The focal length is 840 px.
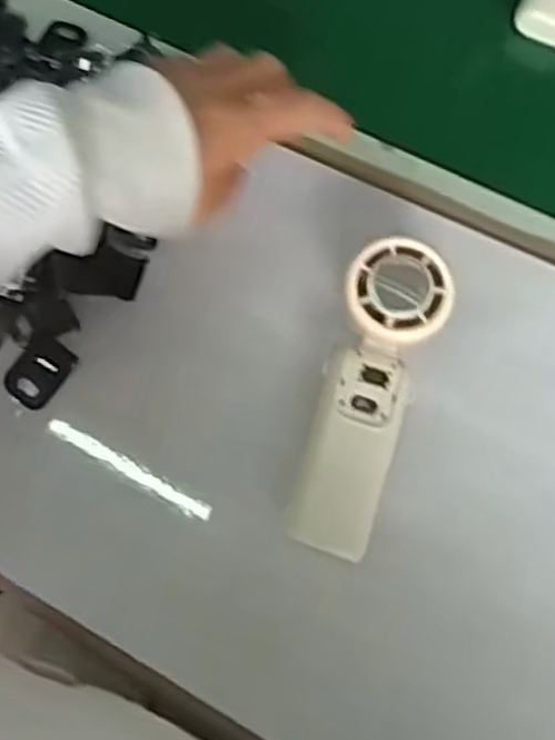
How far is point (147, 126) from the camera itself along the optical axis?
357 millimetres

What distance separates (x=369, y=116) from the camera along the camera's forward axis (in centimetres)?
64.4

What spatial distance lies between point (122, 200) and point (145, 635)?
0.236 meters

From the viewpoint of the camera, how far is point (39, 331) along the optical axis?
0.478 m

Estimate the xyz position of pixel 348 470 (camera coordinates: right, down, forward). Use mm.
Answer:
(34, 49, 454)

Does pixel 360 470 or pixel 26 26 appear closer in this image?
pixel 360 470

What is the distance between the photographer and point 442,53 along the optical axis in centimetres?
58.9

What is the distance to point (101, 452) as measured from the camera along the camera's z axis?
0.464 metres

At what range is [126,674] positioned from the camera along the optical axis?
1.650 ft

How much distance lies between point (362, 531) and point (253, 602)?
0.251ft

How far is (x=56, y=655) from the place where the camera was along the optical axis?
507mm

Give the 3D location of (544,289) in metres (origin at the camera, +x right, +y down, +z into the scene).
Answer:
(0.152, -0.049, 0.505)

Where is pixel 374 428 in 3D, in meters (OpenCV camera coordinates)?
(0.048, 0.028, 0.454)

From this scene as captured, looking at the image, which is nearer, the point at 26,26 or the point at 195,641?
the point at 195,641

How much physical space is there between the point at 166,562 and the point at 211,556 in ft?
0.084

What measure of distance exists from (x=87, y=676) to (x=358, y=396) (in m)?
0.224

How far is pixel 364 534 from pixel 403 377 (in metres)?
0.082

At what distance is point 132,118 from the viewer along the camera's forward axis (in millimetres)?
355

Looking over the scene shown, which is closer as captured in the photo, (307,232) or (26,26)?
(307,232)

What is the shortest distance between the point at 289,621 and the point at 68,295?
0.218m

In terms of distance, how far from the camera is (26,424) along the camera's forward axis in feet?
1.532
